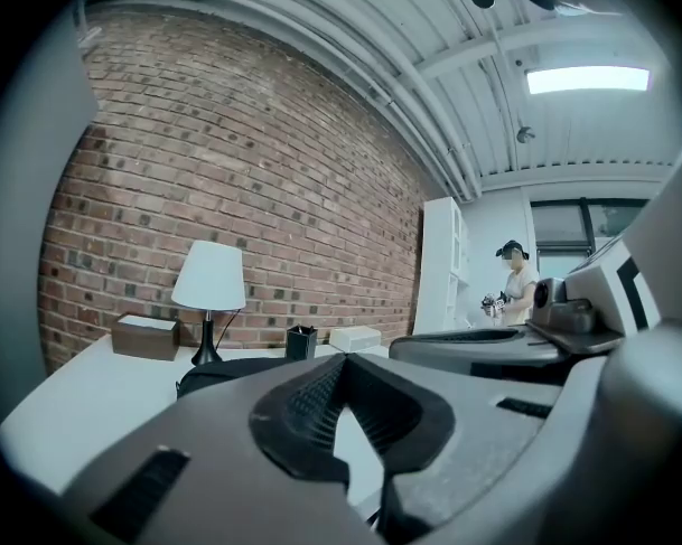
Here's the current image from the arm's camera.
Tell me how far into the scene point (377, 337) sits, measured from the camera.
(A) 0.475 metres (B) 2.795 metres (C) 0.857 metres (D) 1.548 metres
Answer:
C
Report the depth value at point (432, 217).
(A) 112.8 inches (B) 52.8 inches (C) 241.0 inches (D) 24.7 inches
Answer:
B
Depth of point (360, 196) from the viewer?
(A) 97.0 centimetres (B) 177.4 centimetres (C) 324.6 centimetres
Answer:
A
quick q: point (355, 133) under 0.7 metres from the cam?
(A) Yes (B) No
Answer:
B
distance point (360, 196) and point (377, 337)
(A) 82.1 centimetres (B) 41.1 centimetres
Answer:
A
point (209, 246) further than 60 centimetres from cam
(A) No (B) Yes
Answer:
A
